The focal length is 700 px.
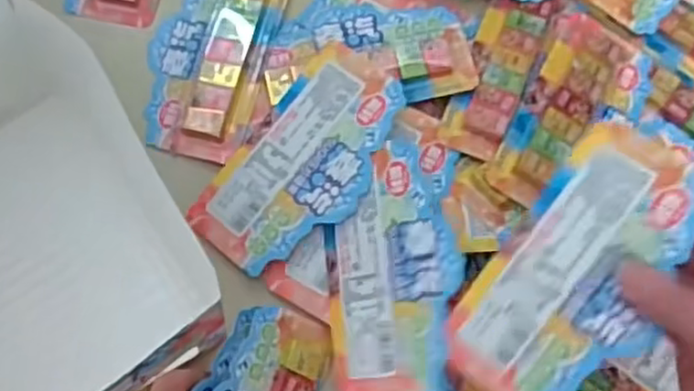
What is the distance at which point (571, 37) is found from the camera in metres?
0.488

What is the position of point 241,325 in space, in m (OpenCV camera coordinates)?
(-0.059, 0.072, 0.378)

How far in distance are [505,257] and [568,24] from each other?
0.195 metres

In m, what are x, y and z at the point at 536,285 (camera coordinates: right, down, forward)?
(0.092, 0.046, 0.370)

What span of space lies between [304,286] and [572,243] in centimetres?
15.0

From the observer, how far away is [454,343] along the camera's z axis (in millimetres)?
381

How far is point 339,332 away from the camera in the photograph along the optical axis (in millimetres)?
410

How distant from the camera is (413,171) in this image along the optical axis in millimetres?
414

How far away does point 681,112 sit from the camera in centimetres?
49.8

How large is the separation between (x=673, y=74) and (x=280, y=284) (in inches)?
12.00

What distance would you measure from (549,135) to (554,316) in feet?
0.419

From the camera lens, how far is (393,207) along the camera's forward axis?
0.413 m

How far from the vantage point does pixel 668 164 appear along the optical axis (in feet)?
1.193

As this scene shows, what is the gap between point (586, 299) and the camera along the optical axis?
36.3cm

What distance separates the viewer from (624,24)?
508 millimetres

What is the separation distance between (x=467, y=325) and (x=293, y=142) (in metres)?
0.148

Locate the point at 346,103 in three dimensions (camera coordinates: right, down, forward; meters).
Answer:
(-0.003, -0.055, 0.432)

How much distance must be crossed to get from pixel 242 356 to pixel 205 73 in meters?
0.191
